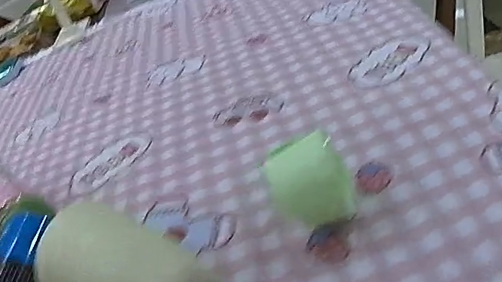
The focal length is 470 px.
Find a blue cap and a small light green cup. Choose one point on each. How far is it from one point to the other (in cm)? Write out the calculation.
Blue cap: at (19, 238), depth: about 28.6 cm
Small light green cup: at (312, 187), depth: about 27.6 cm
Gap across the image: about 20.5 cm
Depth gap = 28.6 - 27.6 = 1.0 cm
Distance = sqrt(gap across the image^2 + depth gap^2) = sqrt(20.5^2 + 1.0^2) = 20.5 cm
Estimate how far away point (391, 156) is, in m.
0.345
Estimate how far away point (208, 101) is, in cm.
47.9
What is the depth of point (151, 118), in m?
0.488
